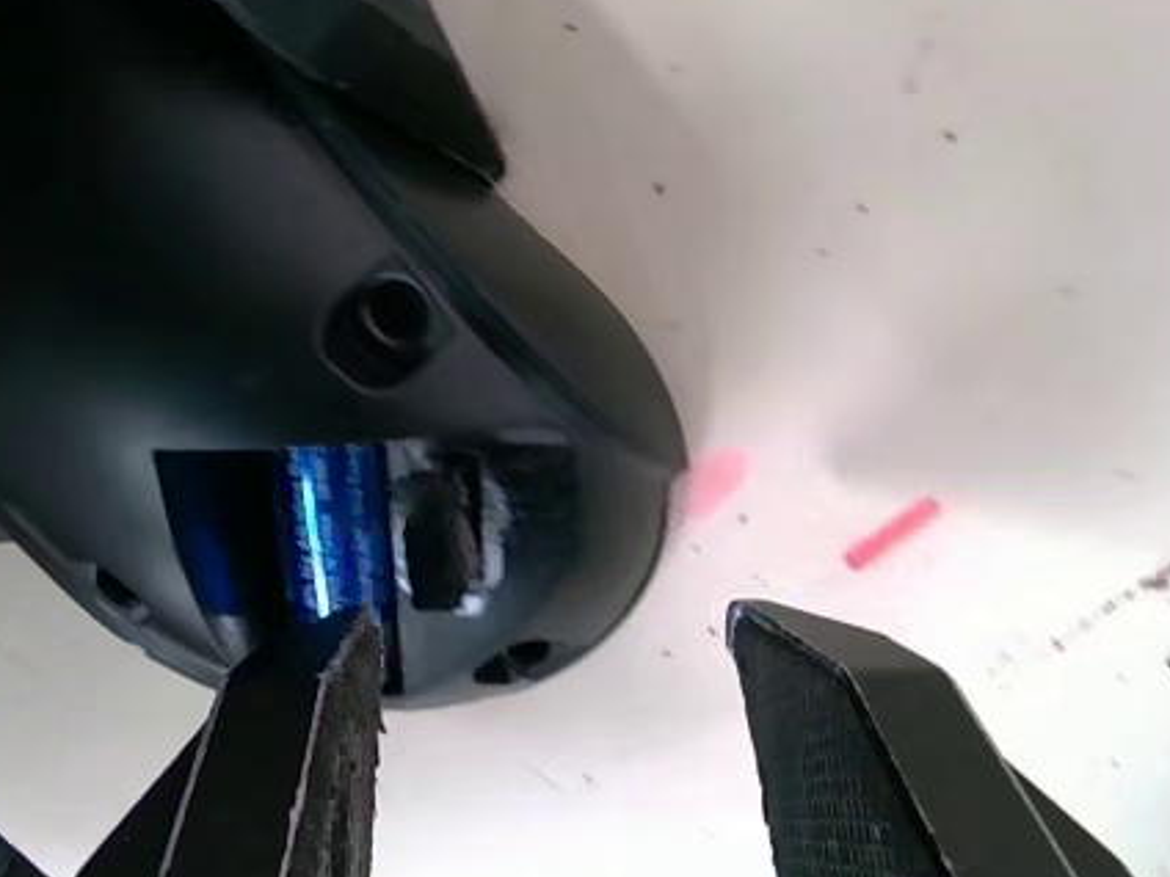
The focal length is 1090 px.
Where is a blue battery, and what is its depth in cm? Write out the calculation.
Location: (335, 552)
Edge pixels: (280, 536), (387, 536)
Span in pixels = 387 - 280 = 107 px
Physical span ≈ 1.1 cm
Depth = focal length · physical span / span in pixels = 1090 · 1.1 / 107 = 11.2 cm
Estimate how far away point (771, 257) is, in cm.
11.5
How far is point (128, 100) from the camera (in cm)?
9.2
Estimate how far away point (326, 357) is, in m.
0.095
